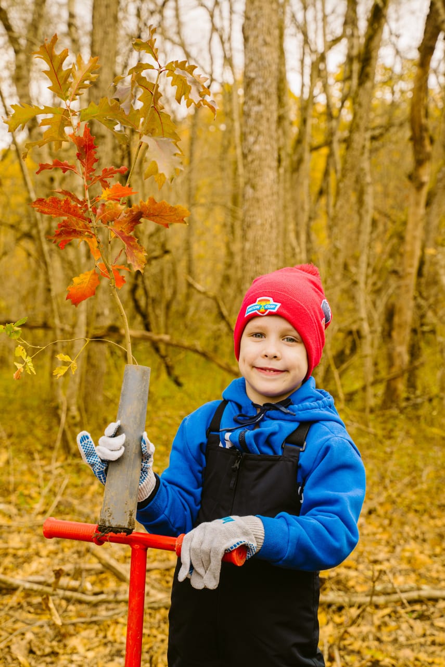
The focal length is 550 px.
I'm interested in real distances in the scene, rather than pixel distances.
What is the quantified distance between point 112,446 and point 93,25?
20.1ft

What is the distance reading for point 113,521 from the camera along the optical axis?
1.56 metres

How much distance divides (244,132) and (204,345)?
6917 millimetres

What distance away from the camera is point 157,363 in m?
10.4

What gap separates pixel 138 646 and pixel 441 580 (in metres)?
3.42

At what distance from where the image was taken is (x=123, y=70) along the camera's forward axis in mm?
8328

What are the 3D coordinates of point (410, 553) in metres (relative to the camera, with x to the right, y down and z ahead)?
(1.65, 1.93, 4.79)

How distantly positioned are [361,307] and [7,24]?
17.2 ft

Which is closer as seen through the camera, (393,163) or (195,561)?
(195,561)

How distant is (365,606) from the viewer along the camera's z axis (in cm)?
338

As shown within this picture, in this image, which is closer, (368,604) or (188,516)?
(188,516)

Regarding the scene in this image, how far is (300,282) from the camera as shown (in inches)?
84.0

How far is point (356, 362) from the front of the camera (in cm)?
890

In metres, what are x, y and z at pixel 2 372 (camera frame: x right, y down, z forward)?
(-4.26, 0.76, 10.56)

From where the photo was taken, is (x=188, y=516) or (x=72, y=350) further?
(x=72, y=350)

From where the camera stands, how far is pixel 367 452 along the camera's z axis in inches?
270

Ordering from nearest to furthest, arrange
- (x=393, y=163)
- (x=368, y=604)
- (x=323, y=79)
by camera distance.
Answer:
(x=368, y=604) < (x=323, y=79) < (x=393, y=163)

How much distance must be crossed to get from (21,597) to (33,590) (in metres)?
0.08

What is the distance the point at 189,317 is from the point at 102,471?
10288 millimetres

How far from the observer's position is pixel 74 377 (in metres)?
6.45

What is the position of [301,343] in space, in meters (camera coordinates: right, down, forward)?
(0.30, 0.04, 2.06)

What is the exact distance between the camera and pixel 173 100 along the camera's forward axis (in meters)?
10.5

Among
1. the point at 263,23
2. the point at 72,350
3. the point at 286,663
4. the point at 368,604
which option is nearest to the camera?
the point at 286,663
